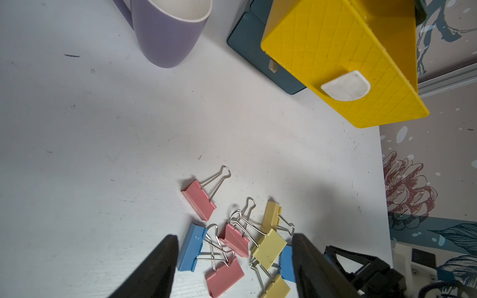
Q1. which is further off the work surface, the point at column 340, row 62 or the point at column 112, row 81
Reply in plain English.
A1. It's the point at column 340, row 62.

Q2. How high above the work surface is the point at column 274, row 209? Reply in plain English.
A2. Its height is 1.9 cm.

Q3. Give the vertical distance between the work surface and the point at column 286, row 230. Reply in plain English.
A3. Its height is 0.0 cm.

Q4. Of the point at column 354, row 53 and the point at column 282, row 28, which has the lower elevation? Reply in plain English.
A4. The point at column 282, row 28 is lower.

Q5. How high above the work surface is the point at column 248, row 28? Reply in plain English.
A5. Its height is 5.7 cm.

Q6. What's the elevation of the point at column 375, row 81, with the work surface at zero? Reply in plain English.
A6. It's 19.6 cm up.

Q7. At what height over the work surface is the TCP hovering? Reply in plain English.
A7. I'd estimate 16.1 cm.

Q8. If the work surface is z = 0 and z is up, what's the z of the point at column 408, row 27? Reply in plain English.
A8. Its height is 21.0 cm.

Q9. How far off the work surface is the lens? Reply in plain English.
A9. It's 25.0 cm up.

